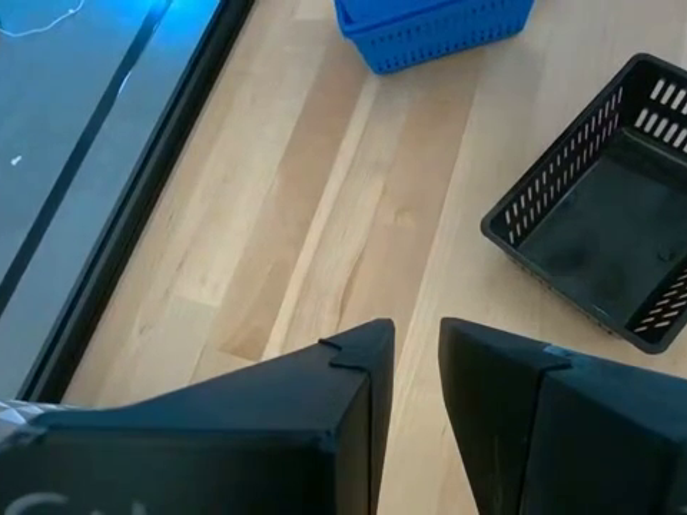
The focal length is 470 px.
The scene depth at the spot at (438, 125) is 362 millimeters.
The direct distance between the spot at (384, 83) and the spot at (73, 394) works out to 345 millimeters.
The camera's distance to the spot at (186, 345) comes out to 342 millimeters.
